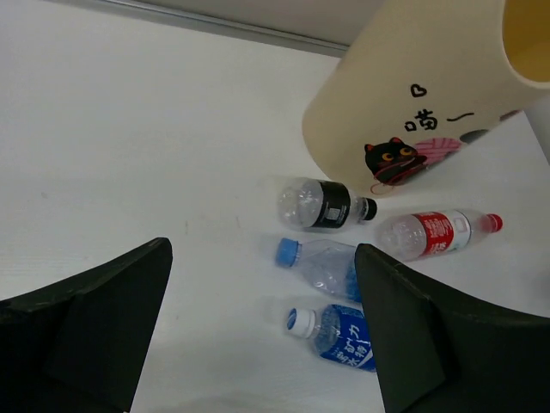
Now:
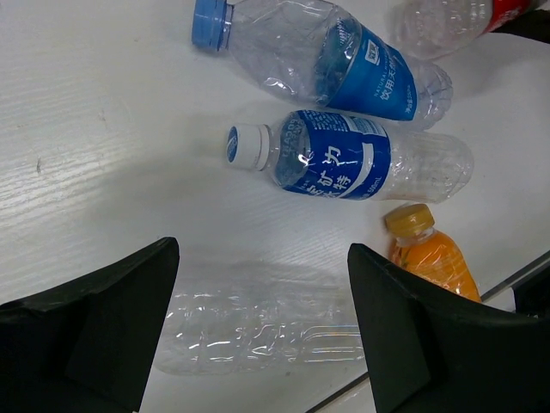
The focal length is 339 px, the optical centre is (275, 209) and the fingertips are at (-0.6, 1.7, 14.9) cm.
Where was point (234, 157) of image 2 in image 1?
[292, 327]
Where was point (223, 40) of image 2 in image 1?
[294, 263]
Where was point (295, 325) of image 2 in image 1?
out of view
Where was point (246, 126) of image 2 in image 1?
[301, 309]
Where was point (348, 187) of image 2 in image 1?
[365, 356]
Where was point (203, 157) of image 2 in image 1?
[271, 324]
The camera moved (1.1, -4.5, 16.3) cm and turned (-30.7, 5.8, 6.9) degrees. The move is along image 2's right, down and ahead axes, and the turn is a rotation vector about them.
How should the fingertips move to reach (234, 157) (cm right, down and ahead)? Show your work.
In image 1: (292, 327)
Lens distortion: small
With the camera's turn undone = (292, 327) rotated by (30.7, -5.8, -6.9) degrees = (260, 140)
Parallax in x = 260 - 234 = 26 px
Pixels from centre = 260 - 275 = -15 px
Depth = (focal length · move right - pixels from centre · move ahead) / parallax = (339 · 1.1 - (-15) · 16.3) / 26 = (372.9 - (-244.5)) / 26 = 617.4 / 26 = 23.7 cm
Right of the camera = (x - centre x) · depth / focal length = (234 - 275) · 23.7 / 339 = -2.9 cm
Down from the camera = (y - centre y) · depth / focal length = (157 - 209) · 23.7 / 339 = -3.6 cm
From the fingertips = (right, down, depth) - fingertips = (-2.9, -3.6, 23.7) - (-0.6, 1.7, 14.9) = (-2.3, -5.3, 8.8) cm
Is that point where the fingertips would close? no
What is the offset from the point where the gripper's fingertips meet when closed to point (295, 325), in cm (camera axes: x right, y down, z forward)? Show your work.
In image 1: out of view, so can't triangulate
Depth by eye ≈ 29.6 cm
Right of the camera = (x - centre x) · depth / focal length = (295 - 275) · 29.6 / 339 = 1.7 cm
Down from the camera = (y - centre y) · depth / focal length = (325 - 209) · 29.6 / 339 = 10.1 cm
From the fingertips = (right, down, depth) - fingertips = (1.7, 10.1, 29.6) - (-0.6, 1.7, 14.9) = (2.3, 8.4, 14.7) cm
Is that point where the fingertips would close? no
